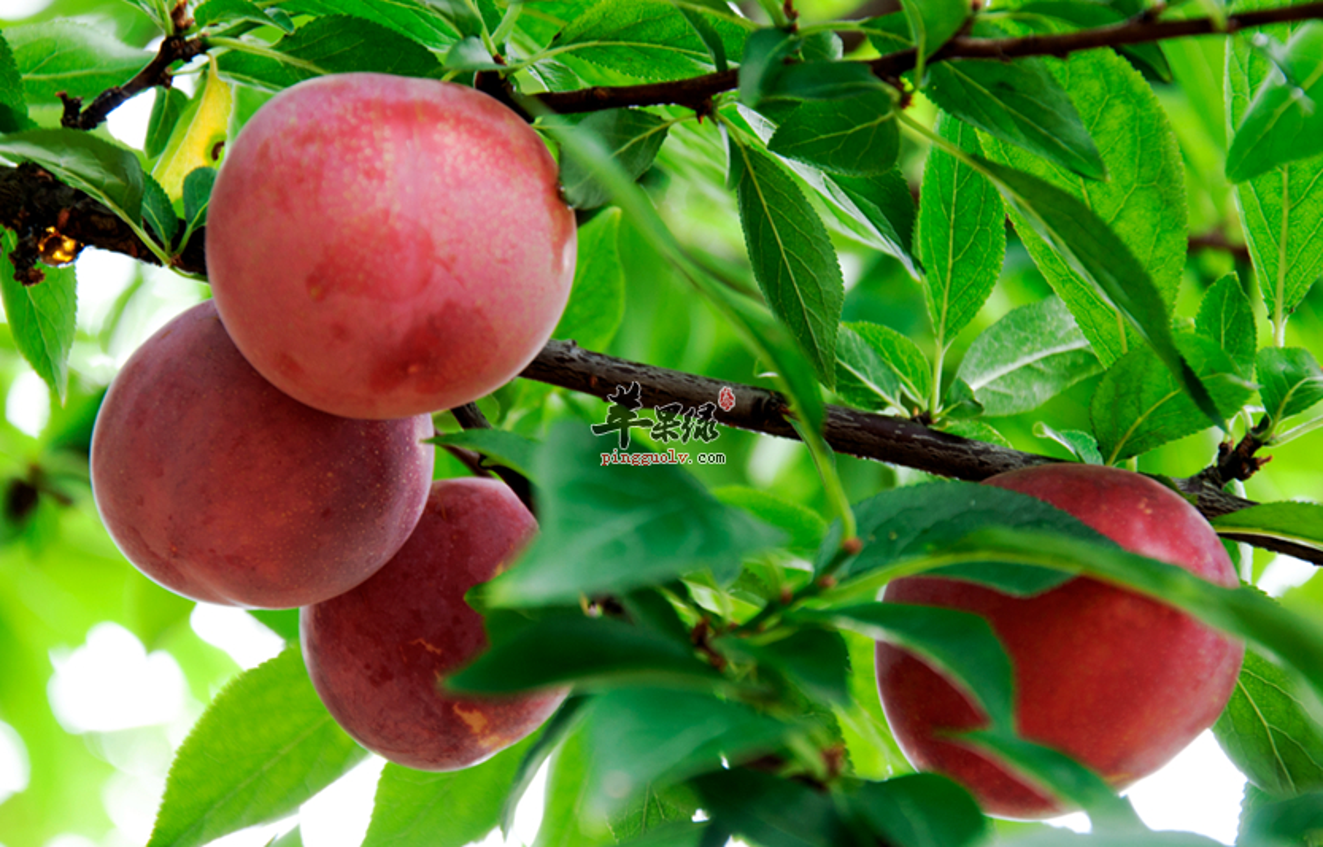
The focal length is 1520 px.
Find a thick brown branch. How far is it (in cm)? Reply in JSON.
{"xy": [839, 429], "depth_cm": 26.2}
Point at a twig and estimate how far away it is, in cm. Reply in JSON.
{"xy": [132, 86], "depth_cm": 25.9}
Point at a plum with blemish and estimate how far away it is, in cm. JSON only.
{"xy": [388, 245], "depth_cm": 19.7}
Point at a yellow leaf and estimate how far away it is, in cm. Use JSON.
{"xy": [196, 135], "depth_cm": 29.1}
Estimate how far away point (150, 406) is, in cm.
23.4
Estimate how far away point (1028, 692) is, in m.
0.221
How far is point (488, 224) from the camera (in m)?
0.202
